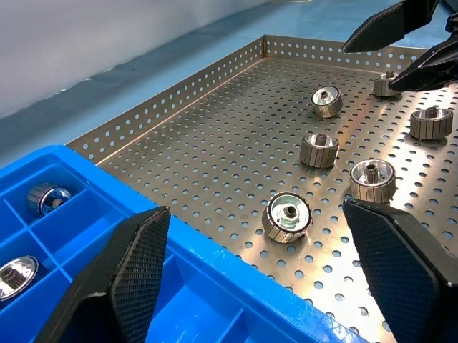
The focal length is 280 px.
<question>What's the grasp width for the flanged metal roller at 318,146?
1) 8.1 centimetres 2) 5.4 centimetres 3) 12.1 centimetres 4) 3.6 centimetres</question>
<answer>4)</answer>
